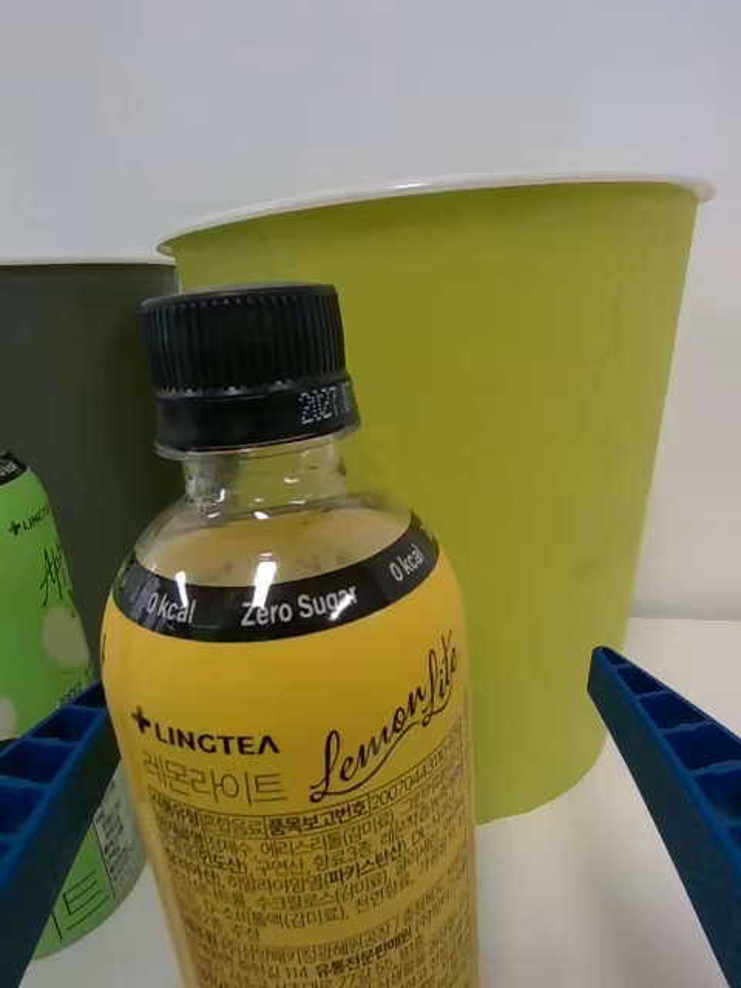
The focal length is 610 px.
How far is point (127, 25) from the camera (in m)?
0.32
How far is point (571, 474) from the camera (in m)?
0.19
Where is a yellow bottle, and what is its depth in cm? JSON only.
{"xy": [286, 687], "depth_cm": 7.9}
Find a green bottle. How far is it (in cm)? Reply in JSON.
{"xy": [45, 653], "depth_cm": 18.6}
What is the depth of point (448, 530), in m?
0.20
